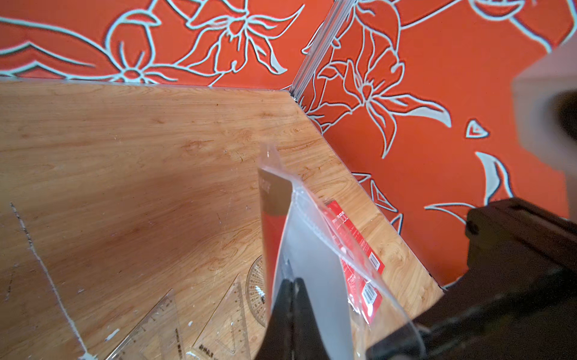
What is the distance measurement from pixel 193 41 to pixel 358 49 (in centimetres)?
41.4

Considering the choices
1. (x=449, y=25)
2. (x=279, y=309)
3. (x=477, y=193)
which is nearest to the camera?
(x=279, y=309)

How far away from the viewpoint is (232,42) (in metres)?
0.459

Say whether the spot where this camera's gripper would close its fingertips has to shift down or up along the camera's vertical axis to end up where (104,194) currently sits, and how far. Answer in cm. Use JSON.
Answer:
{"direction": "up", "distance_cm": 2.6}

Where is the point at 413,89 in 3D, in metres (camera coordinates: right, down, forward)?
(0.294, -0.193, 0.492)

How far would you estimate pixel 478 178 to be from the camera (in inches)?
17.58

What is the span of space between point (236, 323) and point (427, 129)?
539mm

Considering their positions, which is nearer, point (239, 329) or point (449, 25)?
point (239, 329)

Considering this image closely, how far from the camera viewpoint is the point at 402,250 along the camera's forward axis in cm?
48.9

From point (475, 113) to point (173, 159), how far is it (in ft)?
1.957

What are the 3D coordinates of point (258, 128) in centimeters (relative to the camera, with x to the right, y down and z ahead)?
(-8.0, -10.3, 48.4)

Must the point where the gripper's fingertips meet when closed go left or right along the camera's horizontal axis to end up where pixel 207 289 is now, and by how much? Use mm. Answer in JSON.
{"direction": "left", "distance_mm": 106}

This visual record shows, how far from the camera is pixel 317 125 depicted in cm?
70.5

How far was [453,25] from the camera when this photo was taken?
41.8 cm

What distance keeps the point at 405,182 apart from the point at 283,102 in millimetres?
405

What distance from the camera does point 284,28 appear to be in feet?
1.684

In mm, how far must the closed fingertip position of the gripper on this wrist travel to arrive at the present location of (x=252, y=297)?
215

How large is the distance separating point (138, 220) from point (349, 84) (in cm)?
58.1

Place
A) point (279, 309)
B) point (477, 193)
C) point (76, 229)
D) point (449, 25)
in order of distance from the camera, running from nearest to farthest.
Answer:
point (279, 309), point (76, 229), point (449, 25), point (477, 193)

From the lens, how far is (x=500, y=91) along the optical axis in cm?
39.4

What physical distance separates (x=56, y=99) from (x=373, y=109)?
63.5 cm

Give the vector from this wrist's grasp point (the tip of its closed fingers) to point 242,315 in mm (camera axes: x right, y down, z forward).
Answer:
(-63, 118, 162)

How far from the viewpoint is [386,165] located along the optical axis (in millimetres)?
576

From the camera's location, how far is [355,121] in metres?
0.609

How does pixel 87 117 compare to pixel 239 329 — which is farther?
pixel 87 117

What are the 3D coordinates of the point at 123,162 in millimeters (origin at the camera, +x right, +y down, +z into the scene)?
(-243, -16, 291)
